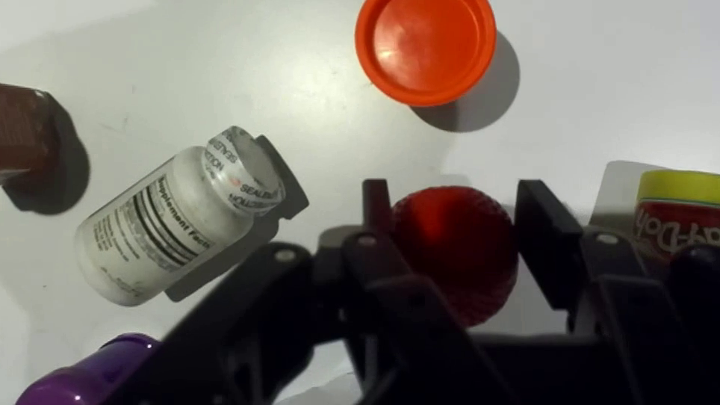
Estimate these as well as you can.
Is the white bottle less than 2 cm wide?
No
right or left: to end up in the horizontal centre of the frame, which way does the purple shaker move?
Right
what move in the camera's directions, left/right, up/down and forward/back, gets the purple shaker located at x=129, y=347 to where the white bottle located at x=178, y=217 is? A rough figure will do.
4 cm right, 7 cm up, 4 cm back
